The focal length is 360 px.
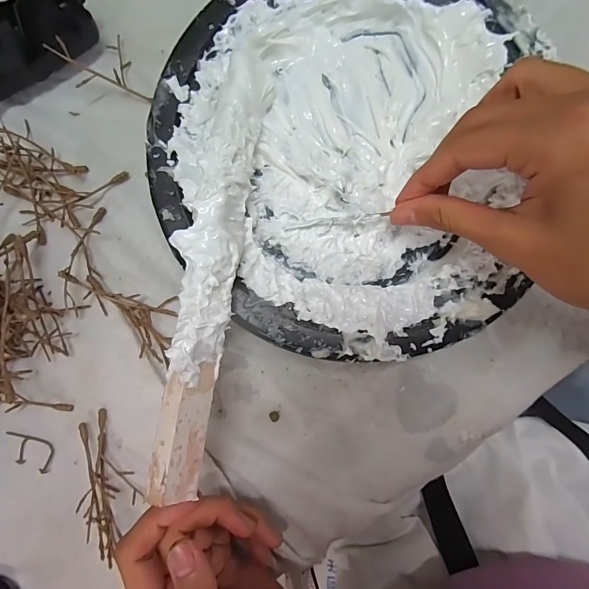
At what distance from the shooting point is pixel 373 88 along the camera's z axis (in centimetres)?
25.2

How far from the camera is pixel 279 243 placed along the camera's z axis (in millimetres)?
244

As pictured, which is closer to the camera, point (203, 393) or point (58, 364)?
point (203, 393)

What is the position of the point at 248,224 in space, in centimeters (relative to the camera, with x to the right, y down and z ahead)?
(-3.0, -4.4, 22.7)

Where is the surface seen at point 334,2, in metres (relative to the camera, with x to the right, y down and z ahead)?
(0.026, -0.194, 0.240)

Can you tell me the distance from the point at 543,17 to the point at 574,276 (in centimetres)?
28.1

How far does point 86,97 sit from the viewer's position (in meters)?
0.270

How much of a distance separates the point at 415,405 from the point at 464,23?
0.836 feet

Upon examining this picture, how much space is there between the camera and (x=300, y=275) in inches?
9.59

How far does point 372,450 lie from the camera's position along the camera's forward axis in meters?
0.263

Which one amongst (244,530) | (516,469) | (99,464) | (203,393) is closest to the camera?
(203,393)

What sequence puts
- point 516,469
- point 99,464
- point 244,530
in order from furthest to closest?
point 516,469
point 99,464
point 244,530

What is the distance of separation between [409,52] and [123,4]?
0.223m

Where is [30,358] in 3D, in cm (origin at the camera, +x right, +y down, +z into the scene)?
(-19.6, 4.7, 25.6)

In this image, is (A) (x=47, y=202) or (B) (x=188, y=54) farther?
(A) (x=47, y=202)

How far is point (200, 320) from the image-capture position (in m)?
0.189

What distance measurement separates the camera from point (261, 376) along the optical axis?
0.857ft

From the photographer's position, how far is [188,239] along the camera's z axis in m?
0.194

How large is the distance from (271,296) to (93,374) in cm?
14.5

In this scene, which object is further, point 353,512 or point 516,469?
point 516,469

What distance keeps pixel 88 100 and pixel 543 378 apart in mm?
398

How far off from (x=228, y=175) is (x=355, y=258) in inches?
3.86

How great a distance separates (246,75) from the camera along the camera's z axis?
218 millimetres
